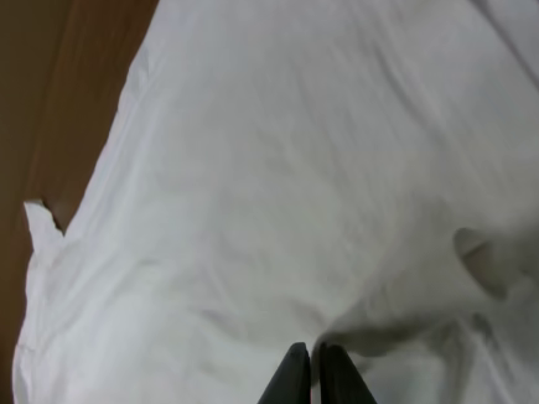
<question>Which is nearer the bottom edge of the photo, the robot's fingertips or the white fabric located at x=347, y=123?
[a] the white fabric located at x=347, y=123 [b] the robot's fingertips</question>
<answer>[b]</answer>
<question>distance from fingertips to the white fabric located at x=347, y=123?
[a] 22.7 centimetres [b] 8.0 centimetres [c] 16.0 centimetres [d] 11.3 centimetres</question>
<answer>[b]</answer>
